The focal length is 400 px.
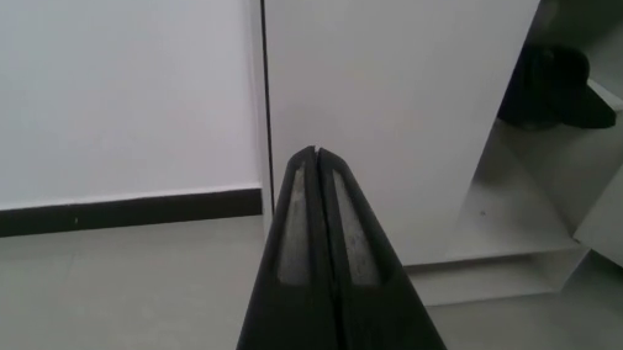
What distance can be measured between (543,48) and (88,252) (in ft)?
2.899

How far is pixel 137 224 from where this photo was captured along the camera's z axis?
0.833m

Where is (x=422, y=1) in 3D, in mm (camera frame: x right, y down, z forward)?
(96, -151, 361)

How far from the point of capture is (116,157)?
0.743 m

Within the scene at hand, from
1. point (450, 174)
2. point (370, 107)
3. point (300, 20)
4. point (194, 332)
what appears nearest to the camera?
point (300, 20)

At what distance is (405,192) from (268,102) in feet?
0.716

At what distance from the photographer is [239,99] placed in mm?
711

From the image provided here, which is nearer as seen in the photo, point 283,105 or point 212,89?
point 283,105

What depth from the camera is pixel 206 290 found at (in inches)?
29.21

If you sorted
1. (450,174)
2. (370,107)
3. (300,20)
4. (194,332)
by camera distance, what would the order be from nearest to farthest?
(300,20), (370,107), (450,174), (194,332)

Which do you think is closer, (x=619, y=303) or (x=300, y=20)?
(x=300, y=20)

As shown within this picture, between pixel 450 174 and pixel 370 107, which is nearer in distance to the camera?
pixel 370 107

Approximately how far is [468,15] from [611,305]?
65.8 centimetres

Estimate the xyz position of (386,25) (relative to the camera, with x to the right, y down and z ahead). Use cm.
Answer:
(6.6, -13.4, 36.8)

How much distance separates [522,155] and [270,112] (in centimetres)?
60.5

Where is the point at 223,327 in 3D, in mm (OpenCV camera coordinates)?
(-153, 264, 693)

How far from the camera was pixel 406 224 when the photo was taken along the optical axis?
553 mm

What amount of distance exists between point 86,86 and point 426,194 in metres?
0.560

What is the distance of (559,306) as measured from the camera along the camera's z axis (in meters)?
0.745

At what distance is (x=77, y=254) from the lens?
788 millimetres

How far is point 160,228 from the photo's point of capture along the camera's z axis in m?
0.840

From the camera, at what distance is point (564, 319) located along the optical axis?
0.729m

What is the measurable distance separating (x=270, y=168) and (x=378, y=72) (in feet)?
0.485
